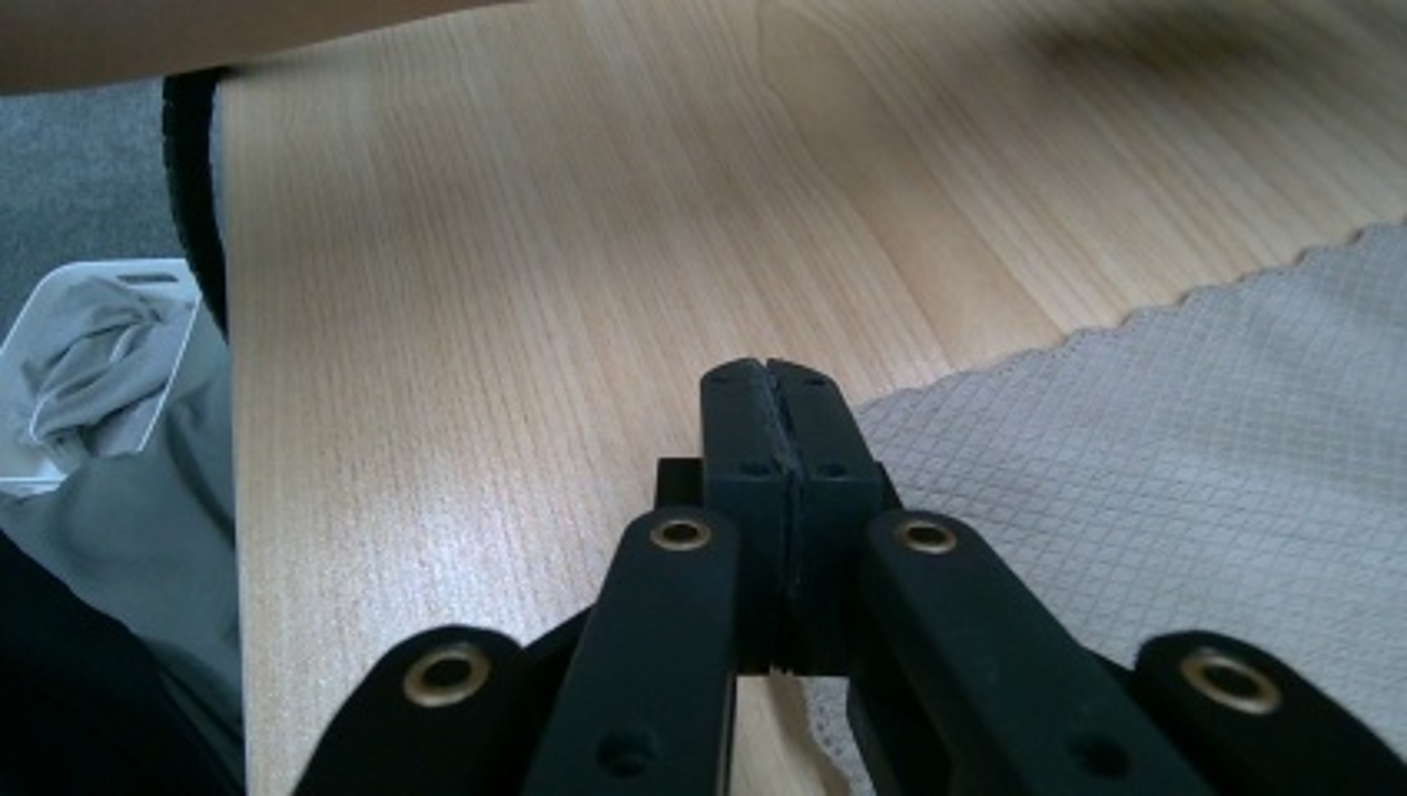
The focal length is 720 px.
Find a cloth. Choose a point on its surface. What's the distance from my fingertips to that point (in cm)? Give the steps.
Where the fingertips would meet: pixel (759, 439), depth ≈ 11.2 cm
Cloth: pixel (104, 356), depth ≈ 81.2 cm
Ahead = object depth - fingertip depth = 81.2 - 11.2 = 70.0 cm
Right of the fingertips ≈ -68.8 cm
Down from the fingertips ≈ -5.3 cm
Straight-line distance = √(ahead² + right² + down²) = √(70.0² + (-68.8)² + (-5.3)²) = 98.3 cm
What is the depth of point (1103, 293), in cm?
14.1
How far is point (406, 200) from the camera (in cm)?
15.8
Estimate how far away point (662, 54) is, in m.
0.180
